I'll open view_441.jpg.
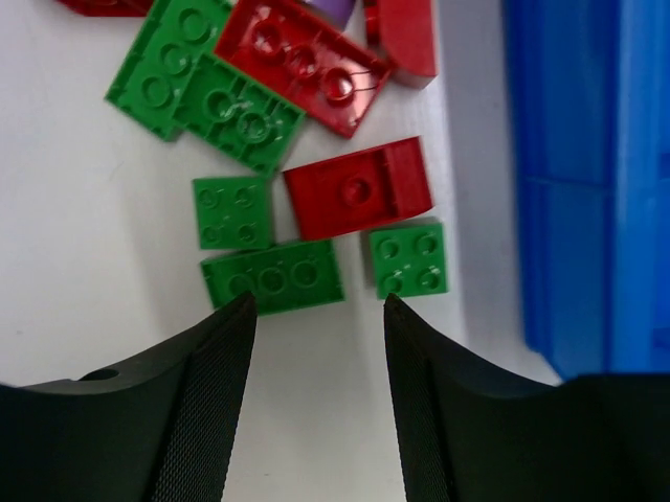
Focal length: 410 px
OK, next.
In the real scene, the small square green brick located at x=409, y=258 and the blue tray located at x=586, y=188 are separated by 7.4 cm, point to point.
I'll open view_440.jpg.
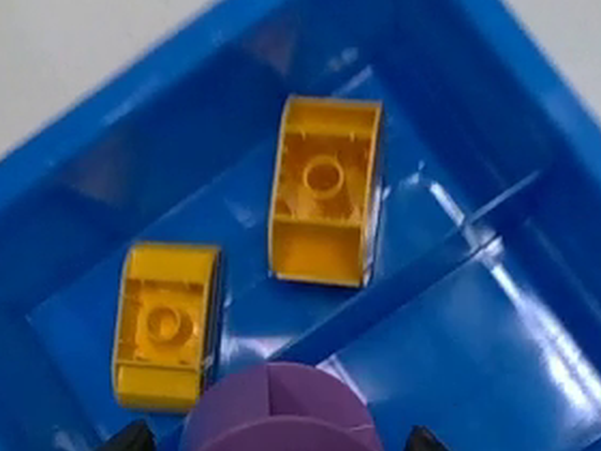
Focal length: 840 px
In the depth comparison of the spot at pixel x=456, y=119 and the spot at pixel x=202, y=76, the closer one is the spot at pixel x=202, y=76.
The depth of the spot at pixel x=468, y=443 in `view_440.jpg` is 29.2 cm.
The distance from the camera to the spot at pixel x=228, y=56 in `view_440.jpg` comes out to 26.1 cm.
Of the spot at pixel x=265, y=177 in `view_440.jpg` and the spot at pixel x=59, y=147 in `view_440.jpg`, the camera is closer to the spot at pixel x=59, y=147 in `view_440.jpg`.
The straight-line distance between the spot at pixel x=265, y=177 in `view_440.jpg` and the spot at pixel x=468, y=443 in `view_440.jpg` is 12.5 cm.
